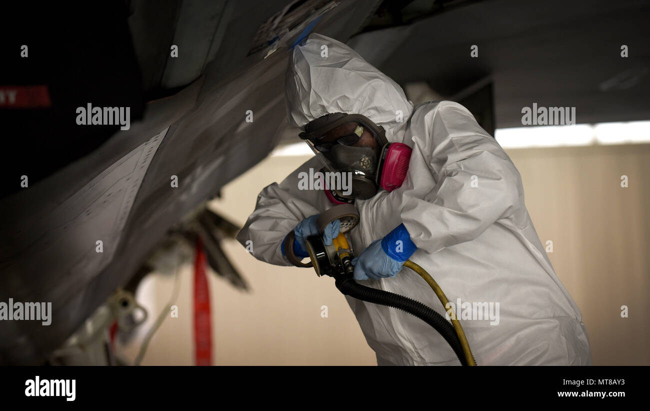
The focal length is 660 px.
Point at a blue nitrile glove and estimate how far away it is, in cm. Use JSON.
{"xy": [385, 256], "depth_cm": 127.3}
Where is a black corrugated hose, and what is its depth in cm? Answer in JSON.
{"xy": [405, 306], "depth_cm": 129.0}
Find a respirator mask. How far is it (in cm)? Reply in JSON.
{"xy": [357, 155], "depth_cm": 135.9}
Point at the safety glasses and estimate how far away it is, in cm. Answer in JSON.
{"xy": [342, 139], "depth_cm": 136.5}
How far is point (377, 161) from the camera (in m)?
1.375
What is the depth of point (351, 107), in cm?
134.8
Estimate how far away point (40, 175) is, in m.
1.000
